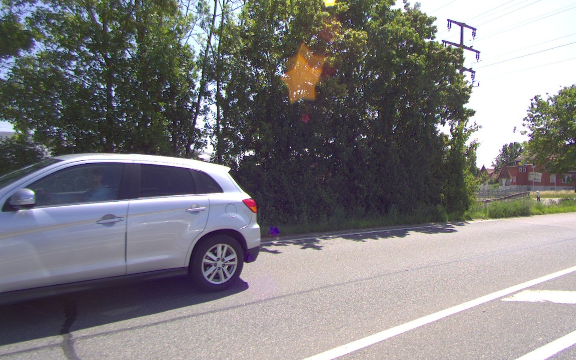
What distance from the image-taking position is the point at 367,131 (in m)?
12.6

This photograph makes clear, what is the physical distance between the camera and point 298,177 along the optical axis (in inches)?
431

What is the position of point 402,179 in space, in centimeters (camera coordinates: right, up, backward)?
(459, 1, -1401)

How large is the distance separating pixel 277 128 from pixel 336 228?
11.5ft

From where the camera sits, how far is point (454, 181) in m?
16.2

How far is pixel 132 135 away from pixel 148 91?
3.95 feet

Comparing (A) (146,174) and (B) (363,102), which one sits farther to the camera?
(B) (363,102)

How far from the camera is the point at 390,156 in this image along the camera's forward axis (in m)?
13.3

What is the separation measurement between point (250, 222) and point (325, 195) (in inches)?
279

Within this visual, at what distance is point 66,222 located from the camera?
332 centimetres

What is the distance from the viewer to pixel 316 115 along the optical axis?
11511 mm

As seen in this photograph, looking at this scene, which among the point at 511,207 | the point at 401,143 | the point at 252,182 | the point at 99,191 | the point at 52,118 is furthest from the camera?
the point at 511,207

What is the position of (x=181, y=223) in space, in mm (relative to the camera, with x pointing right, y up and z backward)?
(-1193, -471, -3939)

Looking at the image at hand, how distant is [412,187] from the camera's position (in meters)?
14.2

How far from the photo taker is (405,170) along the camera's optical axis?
14.3 metres

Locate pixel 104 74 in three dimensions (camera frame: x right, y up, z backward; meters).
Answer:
(-4.18, 2.31, -7.91)

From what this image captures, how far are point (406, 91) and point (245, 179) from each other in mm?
8939

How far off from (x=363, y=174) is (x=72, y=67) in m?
9.30

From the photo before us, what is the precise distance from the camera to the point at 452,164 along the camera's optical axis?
16.4 m

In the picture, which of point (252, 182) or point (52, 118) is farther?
point (52, 118)

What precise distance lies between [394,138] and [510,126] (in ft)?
118

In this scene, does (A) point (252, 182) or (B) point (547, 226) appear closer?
(A) point (252, 182)

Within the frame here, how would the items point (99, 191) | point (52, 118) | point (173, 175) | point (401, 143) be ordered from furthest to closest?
point (401, 143) → point (52, 118) → point (173, 175) → point (99, 191)
